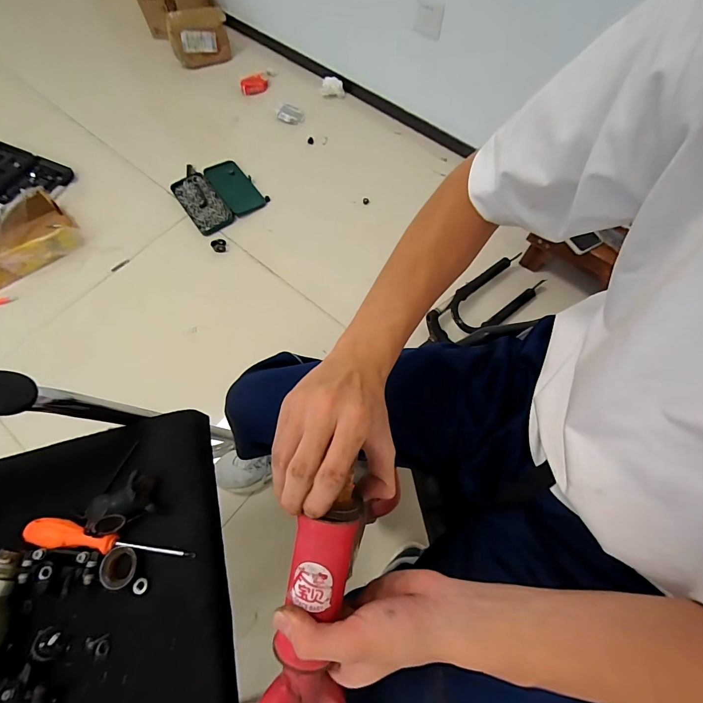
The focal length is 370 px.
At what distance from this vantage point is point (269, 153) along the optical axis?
1290 mm

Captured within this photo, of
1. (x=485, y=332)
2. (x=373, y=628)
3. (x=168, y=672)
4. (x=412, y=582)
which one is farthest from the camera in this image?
(x=485, y=332)

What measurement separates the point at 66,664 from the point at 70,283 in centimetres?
103.1

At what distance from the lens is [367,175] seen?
4.155 ft

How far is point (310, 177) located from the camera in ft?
4.188

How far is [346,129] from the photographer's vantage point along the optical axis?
1342 mm

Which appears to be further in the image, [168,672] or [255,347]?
[255,347]

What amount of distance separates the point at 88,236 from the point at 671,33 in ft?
4.632

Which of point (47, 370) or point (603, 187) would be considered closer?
point (603, 187)

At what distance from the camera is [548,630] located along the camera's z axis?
0.828 ft

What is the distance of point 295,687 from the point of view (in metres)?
0.256

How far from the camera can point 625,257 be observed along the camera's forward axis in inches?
10.82

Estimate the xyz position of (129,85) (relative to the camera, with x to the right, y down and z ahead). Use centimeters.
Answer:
(-77.1, -92.5, 128.7)

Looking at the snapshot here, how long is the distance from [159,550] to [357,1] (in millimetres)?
1487

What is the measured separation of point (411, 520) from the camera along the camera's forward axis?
844 mm

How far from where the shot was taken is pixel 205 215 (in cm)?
118.9

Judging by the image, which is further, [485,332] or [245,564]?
[245,564]

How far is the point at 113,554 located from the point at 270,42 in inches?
70.39

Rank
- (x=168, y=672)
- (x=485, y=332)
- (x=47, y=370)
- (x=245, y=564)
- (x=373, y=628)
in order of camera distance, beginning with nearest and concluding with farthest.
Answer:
(x=373, y=628)
(x=168, y=672)
(x=485, y=332)
(x=245, y=564)
(x=47, y=370)

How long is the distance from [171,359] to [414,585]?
96.0 cm

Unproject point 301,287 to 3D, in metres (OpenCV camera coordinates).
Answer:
(-0.153, -0.195, 1.125)

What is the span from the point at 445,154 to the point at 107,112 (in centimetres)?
120.9

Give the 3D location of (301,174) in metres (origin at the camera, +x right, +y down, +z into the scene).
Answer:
(-0.175, -0.615, 1.278)
